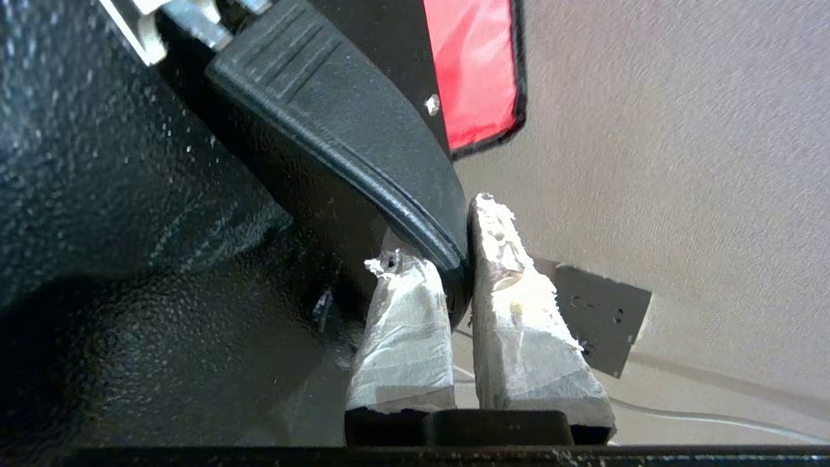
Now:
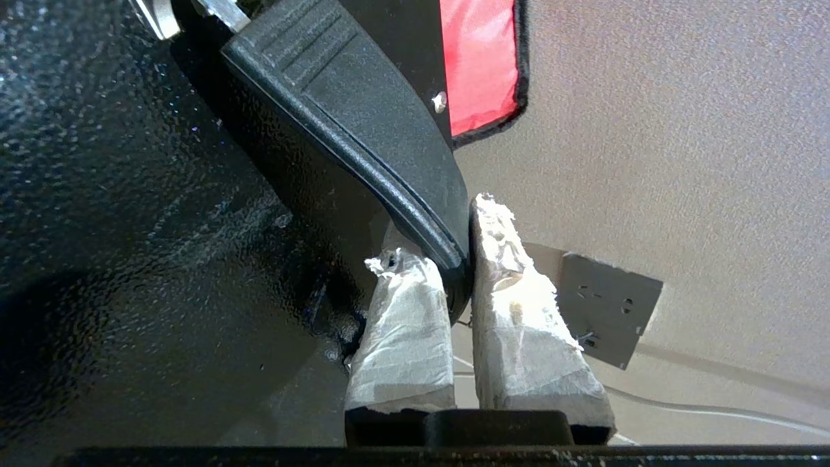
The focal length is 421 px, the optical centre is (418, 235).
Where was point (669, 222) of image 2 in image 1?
[655, 234]
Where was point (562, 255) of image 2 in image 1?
[555, 266]
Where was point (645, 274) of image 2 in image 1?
[634, 285]
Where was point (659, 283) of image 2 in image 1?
[647, 293]
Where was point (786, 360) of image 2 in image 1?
[771, 368]
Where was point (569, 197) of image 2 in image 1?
[560, 210]
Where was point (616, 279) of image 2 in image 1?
[607, 289]
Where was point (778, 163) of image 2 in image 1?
[752, 179]
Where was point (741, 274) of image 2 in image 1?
[724, 284]
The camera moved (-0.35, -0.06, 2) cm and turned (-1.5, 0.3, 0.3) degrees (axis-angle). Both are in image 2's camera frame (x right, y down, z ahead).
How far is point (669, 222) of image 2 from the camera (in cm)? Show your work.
Same point in image 1: (655, 234)
Lens distortion: small
Corrected for the turn = (655, 234) rotated by (1.5, -0.3, -0.3) degrees = (652, 222)
Parallax in x = 652 - 669 = -17 px
Pixels from centre = 652 - 418 = 234 px
Depth = (focal length * move right - pixels from centre * move ahead) / parallax = (421 * (-0.35) - 234 * 2) / (-17) = (-147.35 - 468) / (-17) = -615.35 / (-17) = 36.2 cm
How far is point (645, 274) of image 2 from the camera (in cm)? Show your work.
Same point in image 1: (634, 285)
Lens distortion: small
Corrected for the turn = (634, 285) rotated by (1.5, -0.3, -0.3) degrees = (631, 273)
Parallax in x = 631 - 645 = -14 px
Pixels from centre = 631 - 418 = 213 px
Depth = (focal length * move right - pixels from centre * move ahead) / parallax = (421 * (-0.35) - 213 * 2) / (-14) = (-147.35 - 426) / (-14) = -573.35 / (-14) = 41.0 cm
